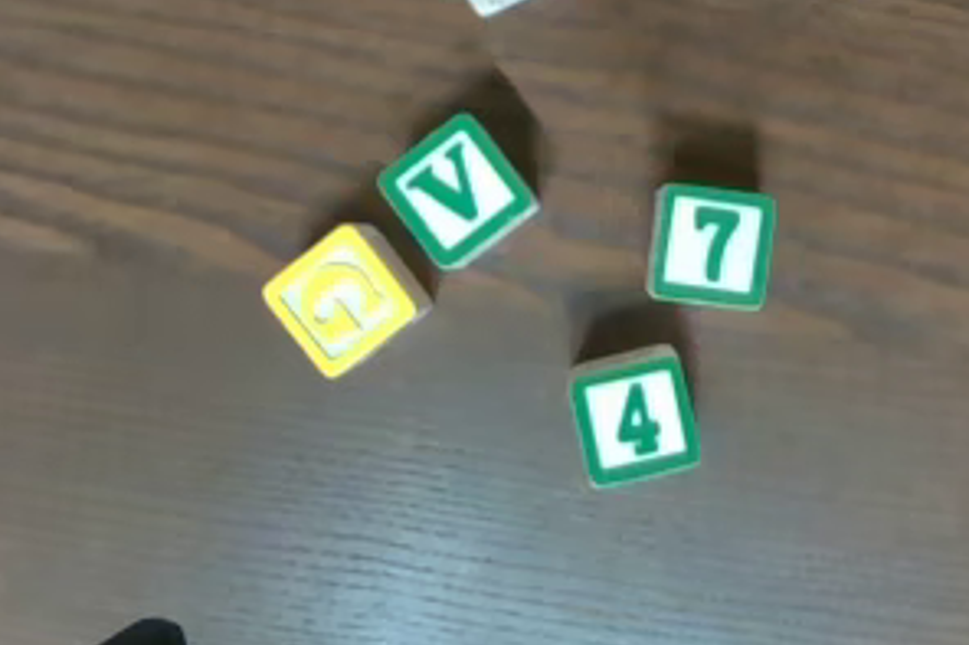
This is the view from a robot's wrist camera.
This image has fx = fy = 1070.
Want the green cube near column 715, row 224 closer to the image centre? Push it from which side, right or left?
Right
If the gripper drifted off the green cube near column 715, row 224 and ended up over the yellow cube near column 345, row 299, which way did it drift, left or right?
Left
